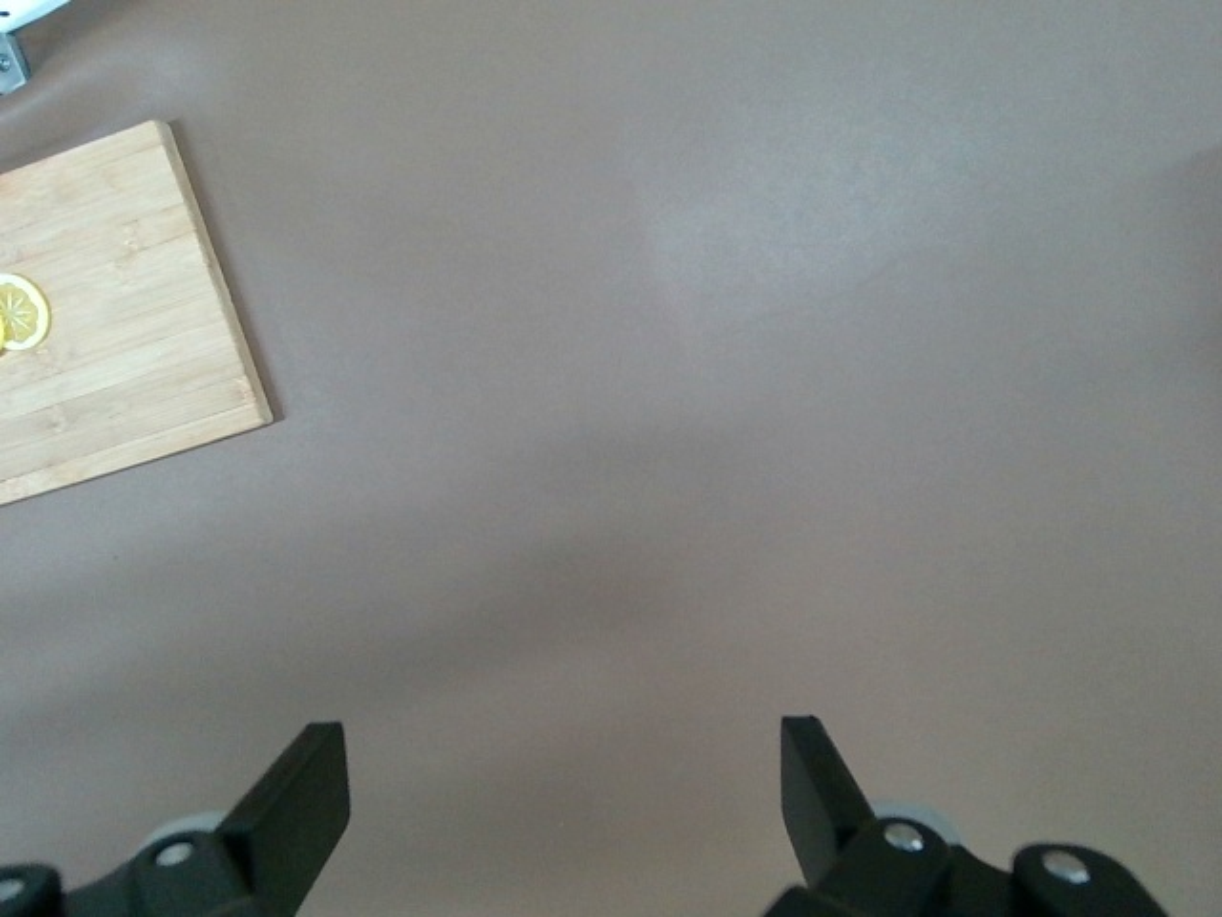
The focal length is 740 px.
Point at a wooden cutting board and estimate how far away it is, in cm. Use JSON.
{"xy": [142, 373], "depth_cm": 58.9}
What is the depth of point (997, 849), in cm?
59.5
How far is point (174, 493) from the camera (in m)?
0.617
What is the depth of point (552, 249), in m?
0.550
